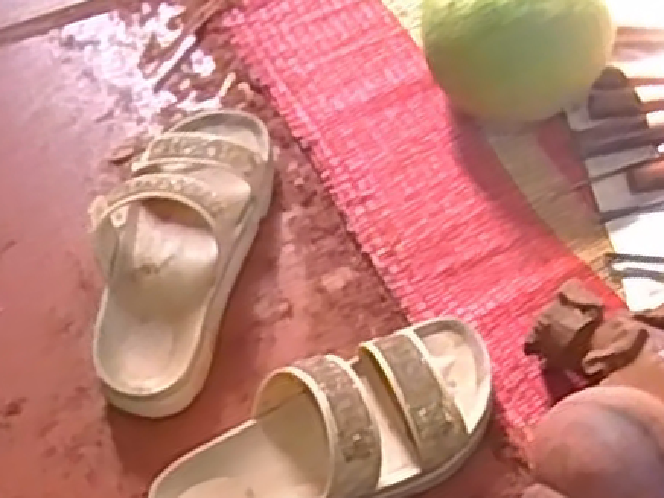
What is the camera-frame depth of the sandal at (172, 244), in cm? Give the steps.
Edge pixels: (224, 108), (115, 408)
Real size across the view ≈ 21.5 cm
Apparent size = √((224 - 115)² + (408 - 108)²) = 319 px
Focal length ≈ 1040 px
Depth = focal length · real size / apparent size = 1040 · 21.5 / 319 = 70.1 cm
